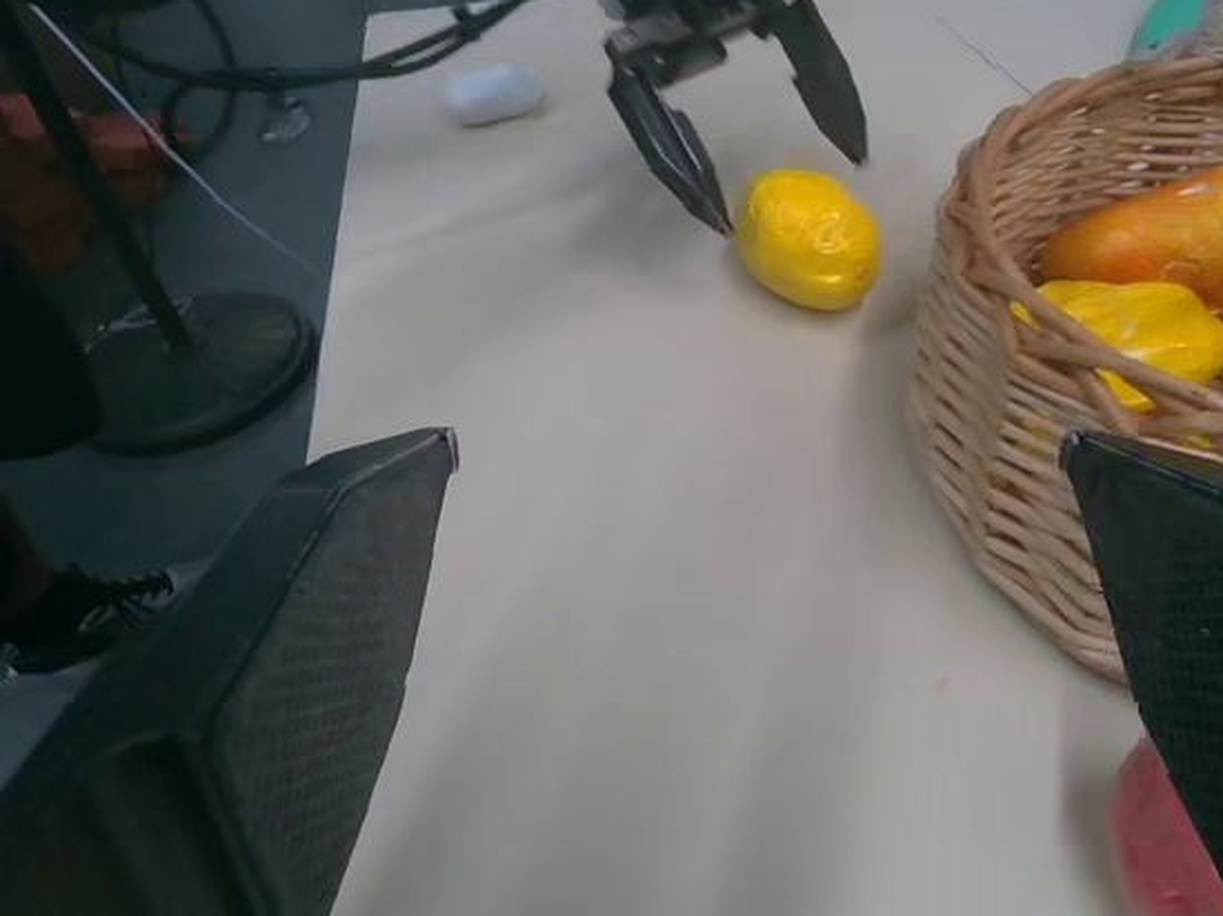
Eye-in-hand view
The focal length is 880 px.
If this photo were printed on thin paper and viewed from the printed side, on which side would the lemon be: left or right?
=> right
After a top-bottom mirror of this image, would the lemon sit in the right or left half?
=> right
